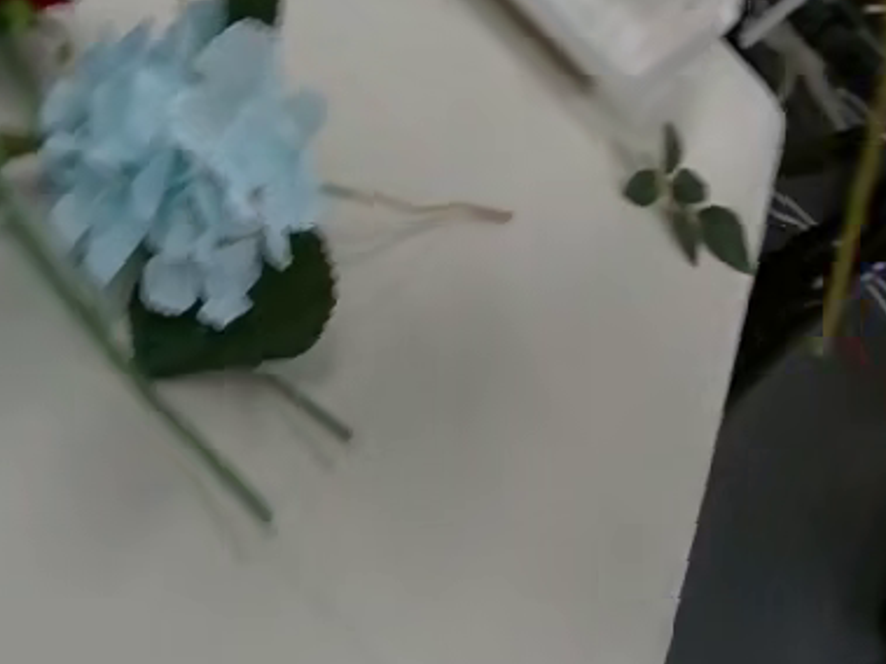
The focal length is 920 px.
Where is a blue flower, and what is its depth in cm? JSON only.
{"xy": [202, 155], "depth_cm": 33.6}
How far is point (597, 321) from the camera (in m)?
0.598
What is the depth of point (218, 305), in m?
0.359
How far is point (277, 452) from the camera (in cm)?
39.7
